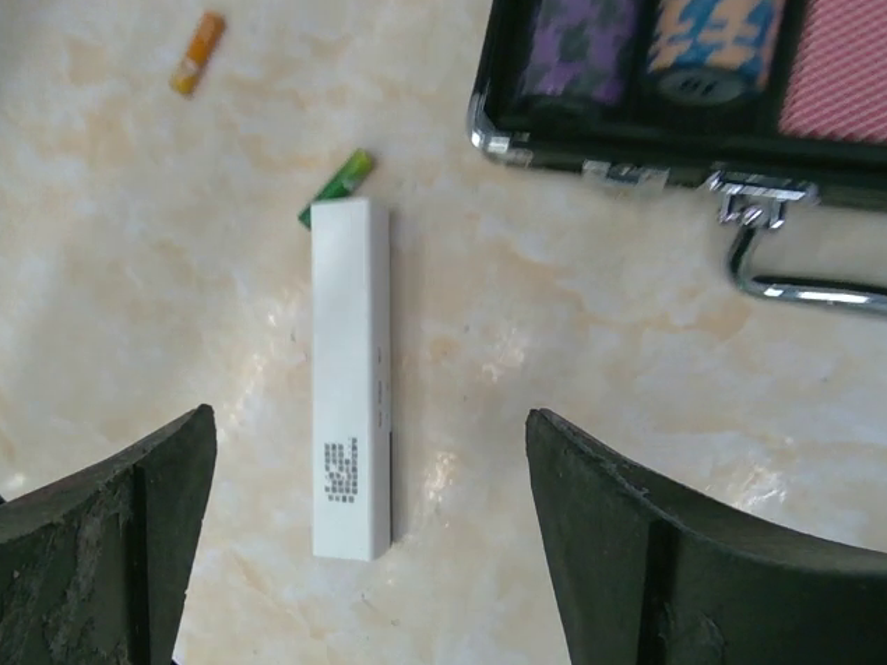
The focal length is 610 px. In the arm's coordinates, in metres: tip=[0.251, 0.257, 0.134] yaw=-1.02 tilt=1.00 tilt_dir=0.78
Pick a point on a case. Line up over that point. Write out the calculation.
Case: pixel (643, 151)
Spot straight below the gripper: (467, 410)
Gap right in the picture ≈ 0.071 m
Gap up in the picture ≈ 0.090 m
Picture right, in the arm's axes = (cos(yaw), sin(yaw)) = (cos(-1.02), sin(-1.02)) = (0.523, -0.852)
Picture up, in the arm's axes = (-sin(yaw), cos(yaw)) = (0.852, 0.523)
Move = gap right · picture right + gap up · picture up = 0.071 · (0.523, -0.852) + 0.090 · (0.852, 0.523) = (0.114, -0.013) m
Target = tip + move = (0.251, 0.257) + (0.114, -0.013) = (0.365, 0.244) m
Distance to move = √(0.114² + (-0.013)²) = 0.115 m
Lined up before moving (within 0.02 m)? 0.115 ≥ 0.02, so no
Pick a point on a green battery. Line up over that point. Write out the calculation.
Green battery: pixel (349, 176)
Spot straight below the gripper: (467, 410)
Gap right in the picture ≈ -0.051 m
Gap up in the picture ≈ 0.105 m
Picture right, in the arm's axes = (cos(yaw), sin(yaw)) = (cos(-1.02), sin(-1.02)) = (0.523, -0.852)
Picture up, in the arm's axes = (-sin(yaw), cos(yaw)) = (0.852, 0.523)
Move = gap right · picture right + gap up · picture up = -0.051 · (0.523, -0.852) + 0.105 · (0.852, 0.523) = (0.063, 0.098) m
Target = tip + move = (0.251, 0.257) + (0.063, 0.098) = (0.314, 0.355) m
Distance to move = √(0.063² + 0.098²) = 0.117 m
Lined up before moving (within 0.02 m)? 0.117 ≥ 0.02, so no
